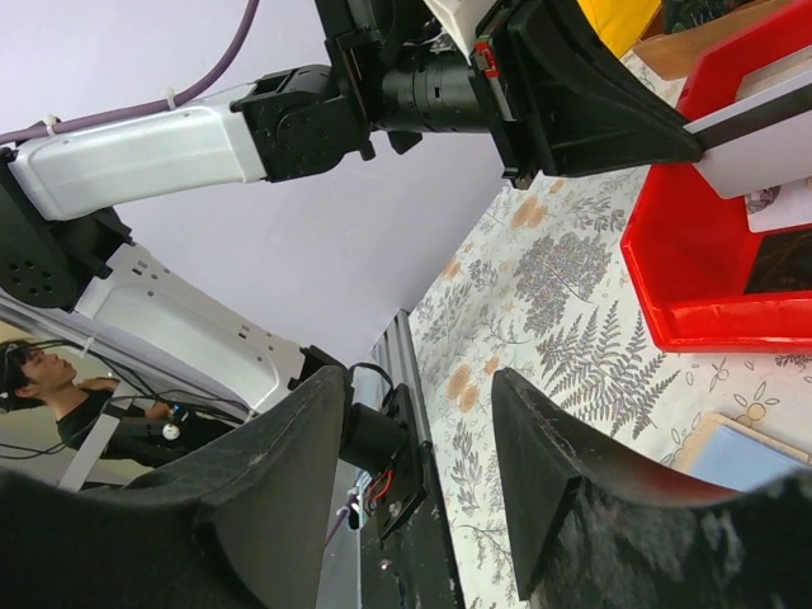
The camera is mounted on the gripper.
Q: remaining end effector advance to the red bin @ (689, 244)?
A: About 14.7cm, forward only.
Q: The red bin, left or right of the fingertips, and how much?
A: My estimate is 15.4cm to the right.
